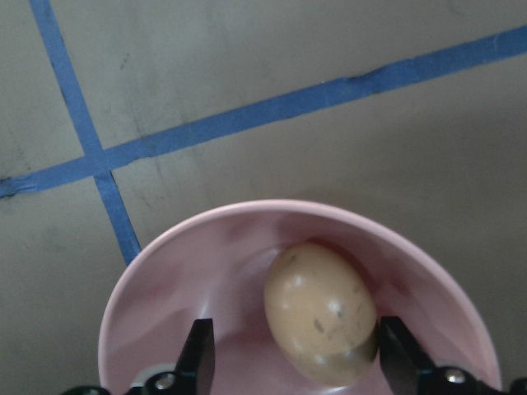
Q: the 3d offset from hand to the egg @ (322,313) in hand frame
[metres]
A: 0.008 right / 0.019 up / 0.022 back
